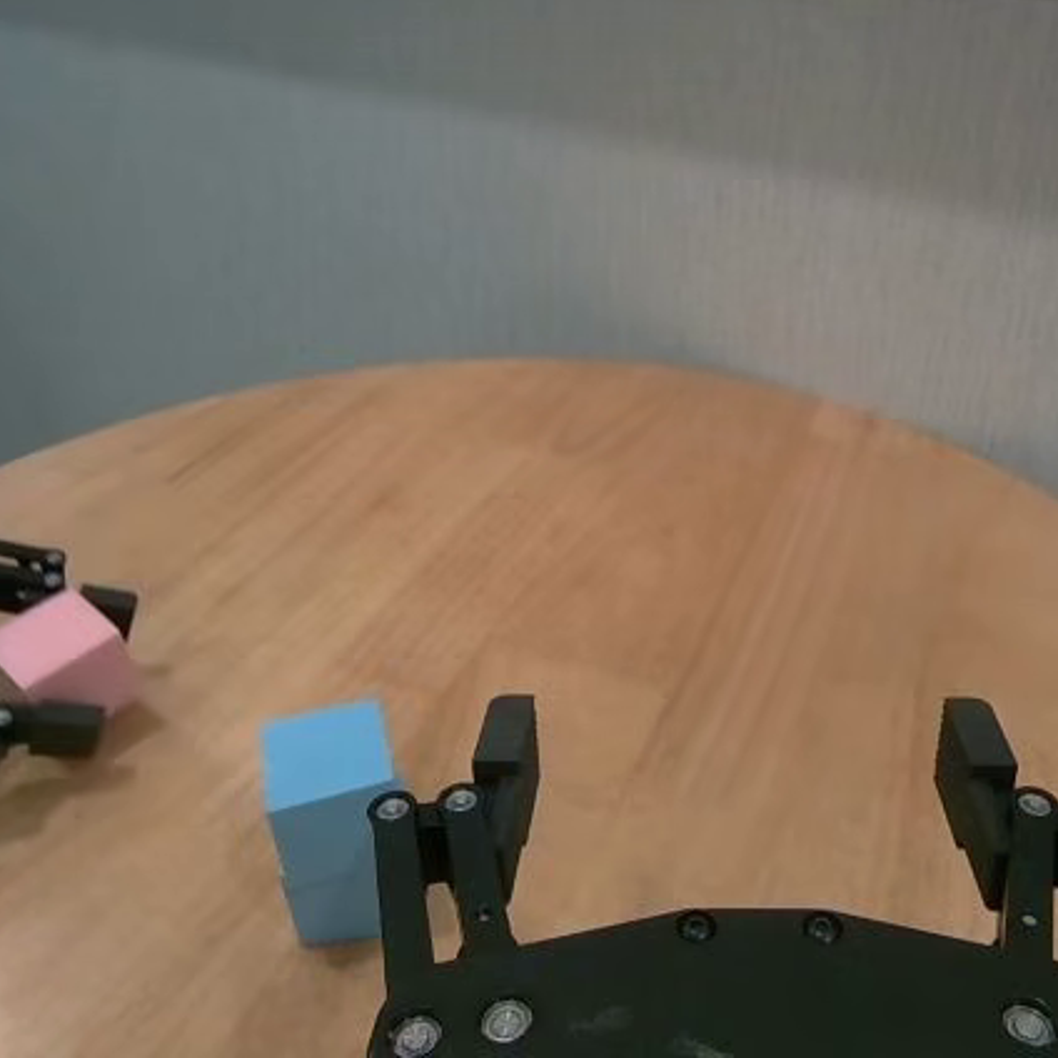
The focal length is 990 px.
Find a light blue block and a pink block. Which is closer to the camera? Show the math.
Light blue block: pixel (328, 759), depth ≈ 24.6 cm
Pink block: pixel (61, 652), depth ≈ 30.4 cm
Comparison: 24.6 < 30.4
Closer to the camera: light blue block
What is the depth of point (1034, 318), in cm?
45.8
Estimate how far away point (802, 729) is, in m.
0.336
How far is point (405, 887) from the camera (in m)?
0.128
